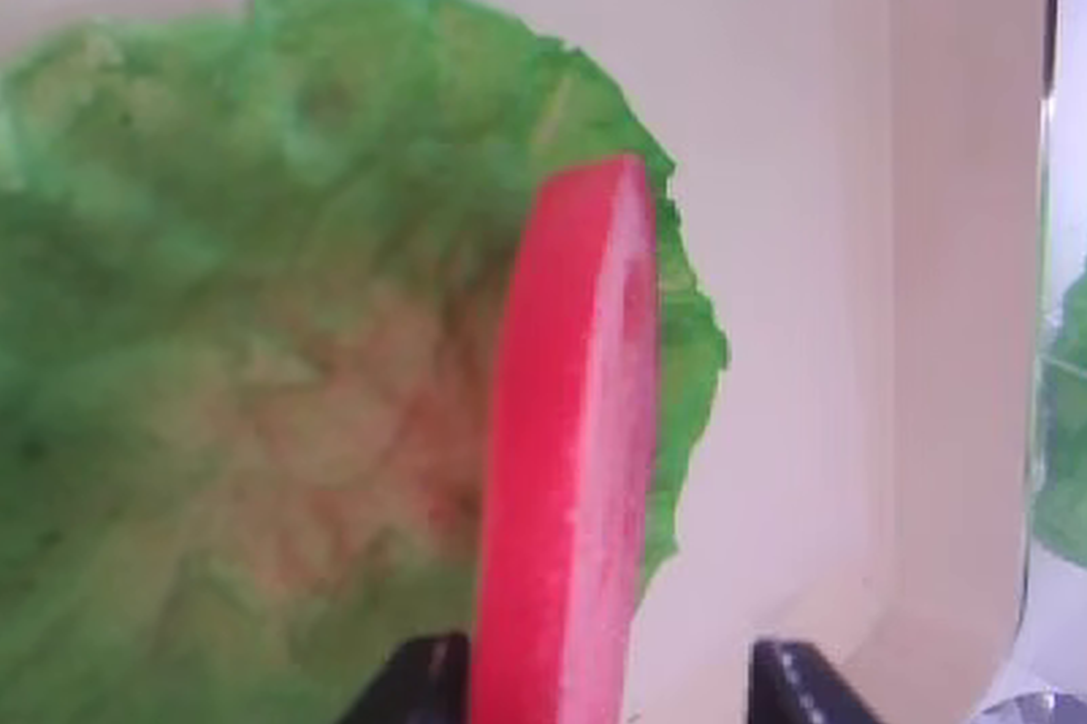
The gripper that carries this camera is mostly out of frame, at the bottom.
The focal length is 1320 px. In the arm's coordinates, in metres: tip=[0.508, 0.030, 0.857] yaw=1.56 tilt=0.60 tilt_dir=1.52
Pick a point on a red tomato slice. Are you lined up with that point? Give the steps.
Red tomato slice: pixel (576, 367)
Spot straight below the gripper: (366, 483)
Gap right in the picture ≈ -0.004 m
Gap up in the picture ≈ 0.034 m
Picture right, in the arm's axes = (cos(yaw), sin(yaw)) = (cos(1.56), sin(1.56)) = (0.011, 1.000)
Picture up, in the arm's axes = (-sin(yaw), cos(yaw)) = (-1.000, 0.011)
Move = gap right × picture right + gap up × picture up = -0.004 × (0.011, 1.000) + 0.034 × (-1.000, 0.011) = (-0.034, -0.004) m
Target = tip + move = (0.508, 0.030) + (-0.034, -0.004) = (0.474, 0.026) m
Length of the move = √((-0.034)² + (-0.004)²) = 0.034 m
Lined up (within 0.02 m)? 0.034 ≥ 0.02, so no
